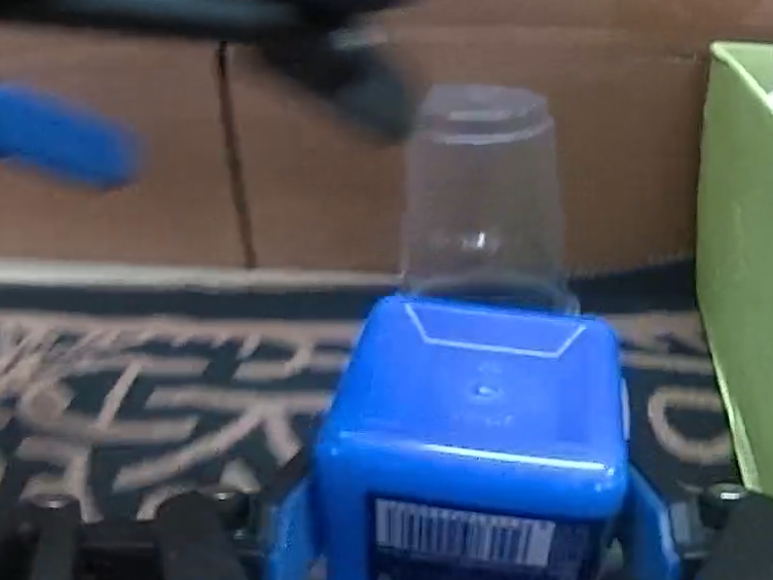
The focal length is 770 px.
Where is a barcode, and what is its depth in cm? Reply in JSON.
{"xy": [456, 536], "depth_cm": 10.5}
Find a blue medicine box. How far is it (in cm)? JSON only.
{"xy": [468, 461], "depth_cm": 10.2}
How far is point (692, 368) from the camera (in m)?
0.219
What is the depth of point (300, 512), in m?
0.106
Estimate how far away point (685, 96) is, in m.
0.237
